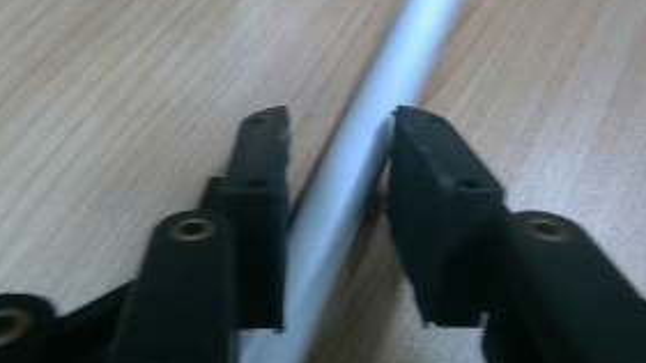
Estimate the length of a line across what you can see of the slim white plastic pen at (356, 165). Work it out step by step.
Real size ≈ 1.1 cm
Edges: (325, 152), (377, 175)
Apparent size = sqrt((377 - 325)^2 + (175 - 152)^2) = 57 px
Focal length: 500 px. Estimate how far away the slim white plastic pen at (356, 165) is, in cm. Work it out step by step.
Depth = focal length * real size / apparent size = 500 * 1.1 / 57 = 9.6 cm
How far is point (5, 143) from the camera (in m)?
0.117
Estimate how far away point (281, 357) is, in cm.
8.1
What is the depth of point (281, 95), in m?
0.123
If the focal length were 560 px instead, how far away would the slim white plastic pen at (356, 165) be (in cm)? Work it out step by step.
Depth = focal length * real size / apparent size = 560 * 1.1 / 57 = 10.8 cm
